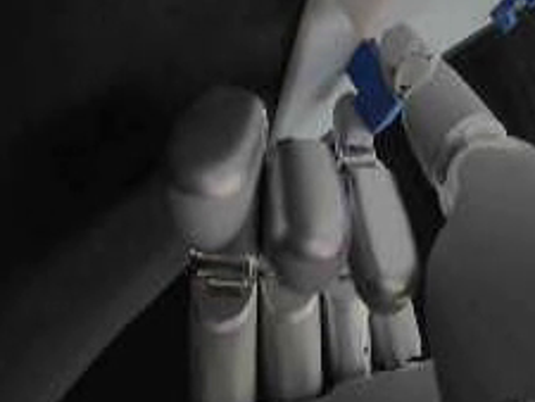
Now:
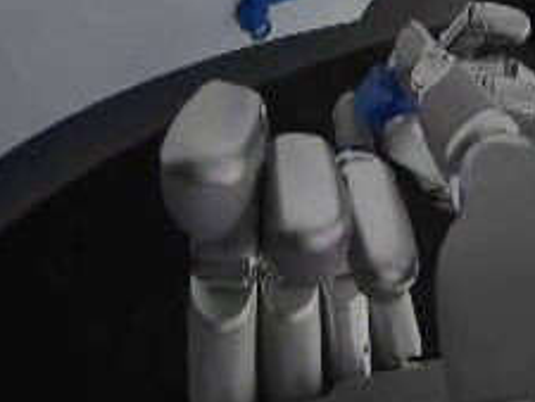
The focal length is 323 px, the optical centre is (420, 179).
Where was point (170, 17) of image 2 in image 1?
[463, 23]
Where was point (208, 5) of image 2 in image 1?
[479, 13]
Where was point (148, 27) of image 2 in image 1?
[452, 30]
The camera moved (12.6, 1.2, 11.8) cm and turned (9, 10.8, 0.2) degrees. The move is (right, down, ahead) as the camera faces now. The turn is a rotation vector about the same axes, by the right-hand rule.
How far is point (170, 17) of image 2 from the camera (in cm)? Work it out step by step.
Same point in image 1: (463, 23)
Lens distortion: too large to triangulate
Depth by eye: about 14.0 cm
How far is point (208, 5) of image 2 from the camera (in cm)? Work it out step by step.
Same point in image 1: (479, 13)
Lens distortion: too large to triangulate
Depth by eye: about 15.8 cm
